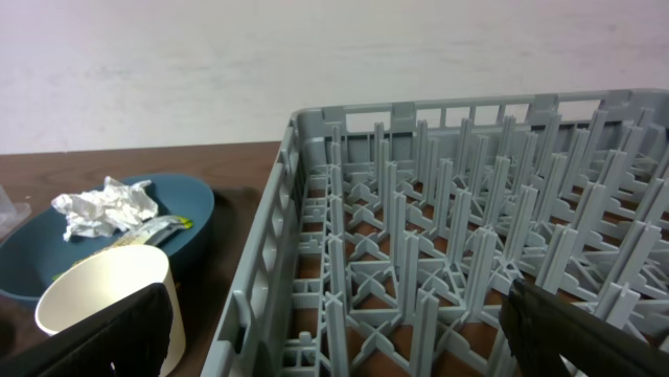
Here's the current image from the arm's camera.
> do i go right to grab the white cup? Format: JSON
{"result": false}
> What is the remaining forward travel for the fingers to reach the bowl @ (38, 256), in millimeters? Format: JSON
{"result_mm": 211}
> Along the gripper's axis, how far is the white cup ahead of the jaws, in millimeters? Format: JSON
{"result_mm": 130}
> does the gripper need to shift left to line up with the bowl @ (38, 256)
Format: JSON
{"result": true}
